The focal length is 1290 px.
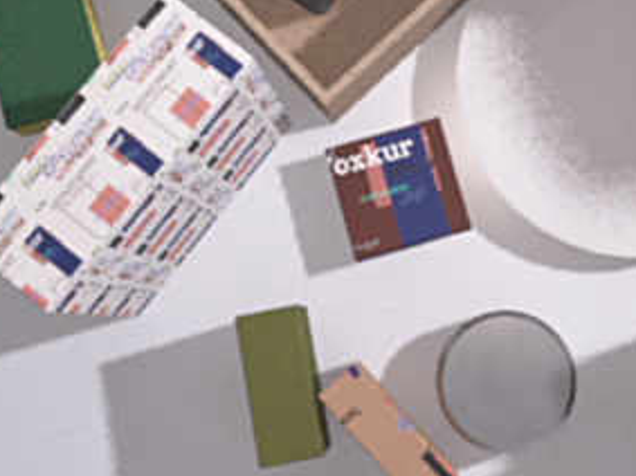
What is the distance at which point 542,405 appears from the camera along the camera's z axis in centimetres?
77.6

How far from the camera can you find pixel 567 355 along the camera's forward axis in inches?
30.63

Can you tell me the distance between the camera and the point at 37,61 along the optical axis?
81.6 cm

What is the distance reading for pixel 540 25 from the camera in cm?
82.1
